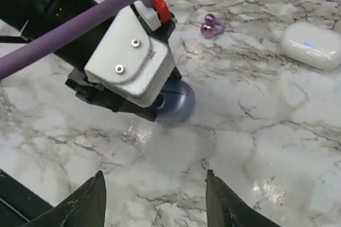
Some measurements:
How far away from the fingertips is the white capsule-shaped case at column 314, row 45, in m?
0.289 metres.
